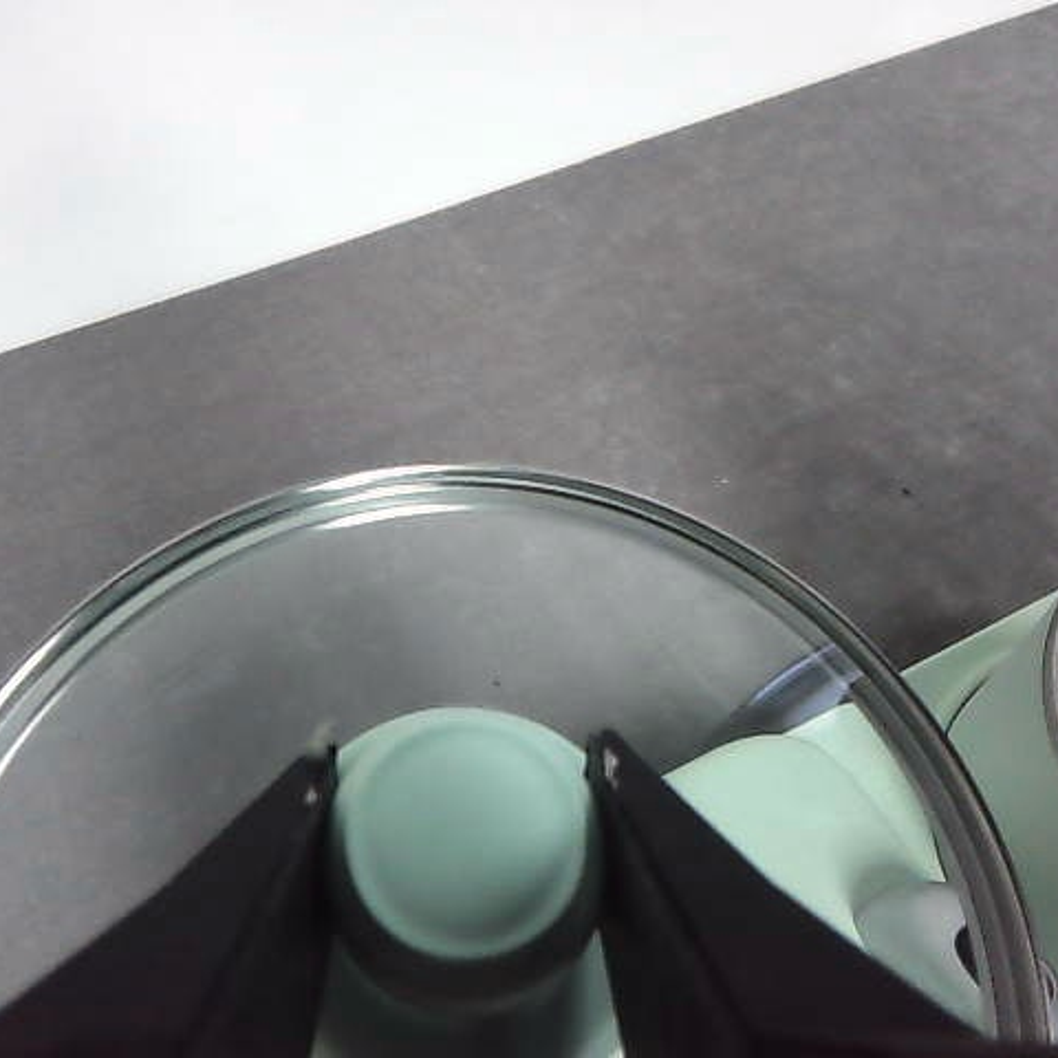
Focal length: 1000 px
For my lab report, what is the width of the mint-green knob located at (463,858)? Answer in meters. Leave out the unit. 0.03
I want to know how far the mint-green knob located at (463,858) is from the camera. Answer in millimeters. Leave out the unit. 101
